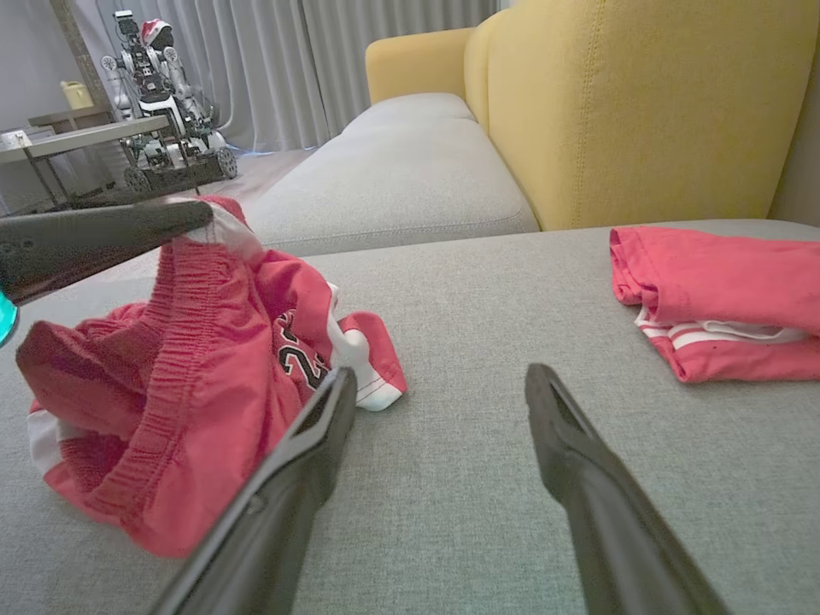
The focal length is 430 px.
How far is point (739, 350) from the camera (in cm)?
24.2
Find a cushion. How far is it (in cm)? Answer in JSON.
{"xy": [811, 481], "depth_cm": 19.3}
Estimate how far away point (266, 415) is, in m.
0.182
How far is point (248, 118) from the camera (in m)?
3.456
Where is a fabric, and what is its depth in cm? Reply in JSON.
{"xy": [647, 88], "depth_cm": 51.7}
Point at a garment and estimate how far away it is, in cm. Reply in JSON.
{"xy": [172, 385], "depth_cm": 17.6}
